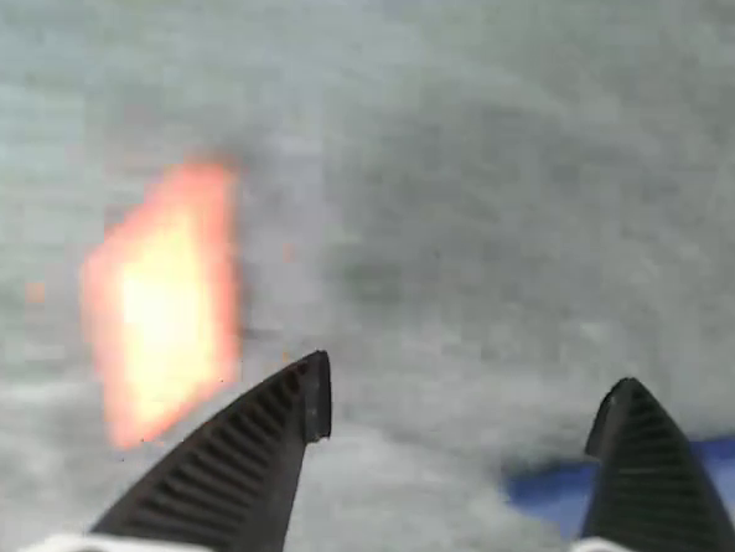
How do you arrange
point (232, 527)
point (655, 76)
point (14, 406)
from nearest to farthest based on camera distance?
point (232, 527) < point (655, 76) < point (14, 406)

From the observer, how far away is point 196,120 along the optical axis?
115 mm

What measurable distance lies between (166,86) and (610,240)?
0.322ft

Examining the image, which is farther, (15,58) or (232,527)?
(15,58)

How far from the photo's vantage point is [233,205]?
121 mm

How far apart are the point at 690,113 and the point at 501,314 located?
0.06 m

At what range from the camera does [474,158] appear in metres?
0.12

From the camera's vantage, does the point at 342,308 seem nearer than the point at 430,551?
Yes

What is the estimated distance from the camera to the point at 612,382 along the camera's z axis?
0.445 ft

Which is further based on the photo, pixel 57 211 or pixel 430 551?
pixel 430 551

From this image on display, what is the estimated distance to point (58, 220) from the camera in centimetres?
12.3

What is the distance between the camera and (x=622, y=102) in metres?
0.11

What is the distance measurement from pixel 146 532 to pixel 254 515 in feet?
0.05

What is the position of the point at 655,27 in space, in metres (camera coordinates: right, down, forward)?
(0.055, -0.047, 0.107)

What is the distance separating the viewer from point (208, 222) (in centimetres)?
12.2

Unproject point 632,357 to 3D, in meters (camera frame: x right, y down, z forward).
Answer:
(0.063, 0.020, 0.133)

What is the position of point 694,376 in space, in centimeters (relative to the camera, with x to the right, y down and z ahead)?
(7.9, 2.4, 13.5)

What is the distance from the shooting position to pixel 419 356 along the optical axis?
5.26 inches

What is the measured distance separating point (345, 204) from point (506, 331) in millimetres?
48

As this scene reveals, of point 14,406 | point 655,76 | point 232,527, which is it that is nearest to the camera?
point 232,527

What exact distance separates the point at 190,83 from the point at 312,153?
0.03 m

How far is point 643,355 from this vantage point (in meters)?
0.13

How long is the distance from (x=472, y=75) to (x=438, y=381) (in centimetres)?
7.0
